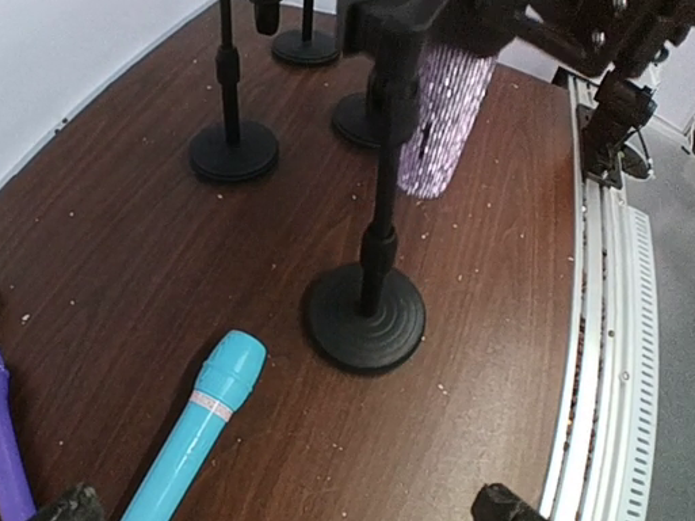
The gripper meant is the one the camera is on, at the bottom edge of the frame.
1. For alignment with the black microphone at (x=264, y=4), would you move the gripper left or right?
left
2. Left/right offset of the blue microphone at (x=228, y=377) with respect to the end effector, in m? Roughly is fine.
left by 0.05
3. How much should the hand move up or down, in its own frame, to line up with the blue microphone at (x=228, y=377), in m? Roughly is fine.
down by 0.13
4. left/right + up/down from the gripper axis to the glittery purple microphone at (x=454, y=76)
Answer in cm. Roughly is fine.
right by 7 / up by 9
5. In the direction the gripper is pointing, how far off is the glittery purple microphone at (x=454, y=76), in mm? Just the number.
133
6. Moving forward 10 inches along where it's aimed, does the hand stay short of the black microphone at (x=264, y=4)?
yes
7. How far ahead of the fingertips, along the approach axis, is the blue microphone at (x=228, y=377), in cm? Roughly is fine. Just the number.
23
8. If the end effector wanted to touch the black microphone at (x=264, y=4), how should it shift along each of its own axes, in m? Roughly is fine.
left by 0.02 / up by 0.16 / forward by 0.36
